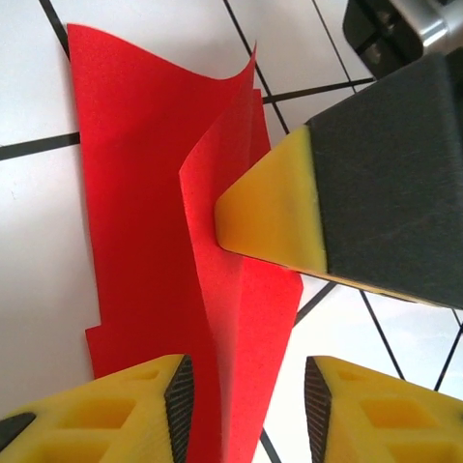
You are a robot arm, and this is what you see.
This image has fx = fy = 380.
Move the jaws to point at the paper located at <144, 192>: how far each way?

The offset is 1.4 inches left and 1.0 inches up.

In gripper-forward terms, how far away is the paper located at <144, 192> from the tips?

Still 2.3 inches.

